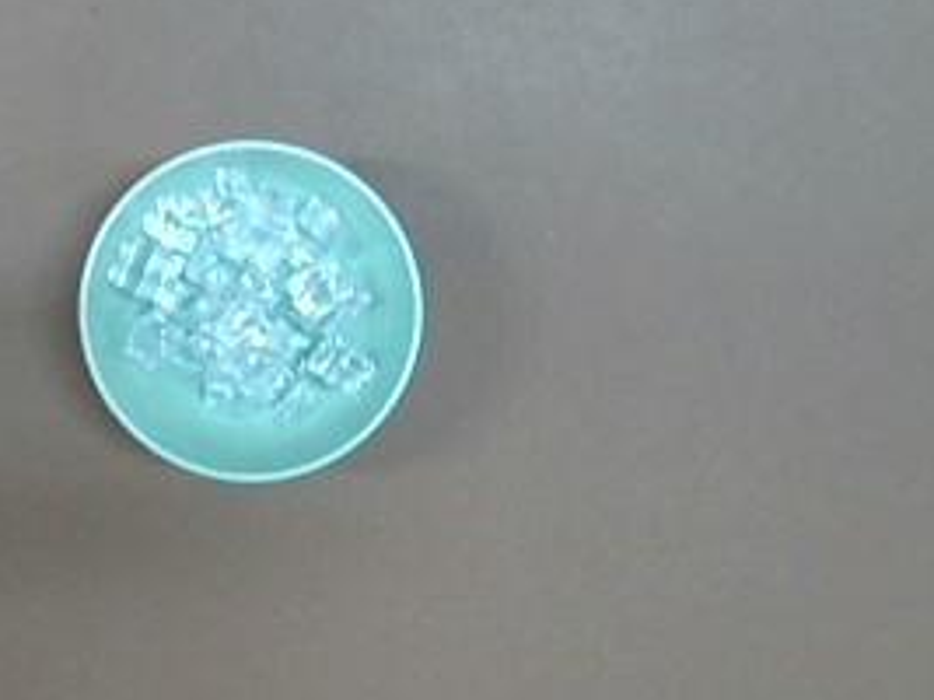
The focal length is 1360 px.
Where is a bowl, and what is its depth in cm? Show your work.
Location: (145, 351)
Edge pixels: (78, 311), (421, 311)
Apparent size = 421 - 78 = 343 px
Actual size ≈ 13.7 cm
Distance = focal length · actual size / apparent size = 1360 · 13.7 / 343 = 54.3 cm
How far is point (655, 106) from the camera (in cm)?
57.1
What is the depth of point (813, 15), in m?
0.566
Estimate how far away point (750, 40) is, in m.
0.567
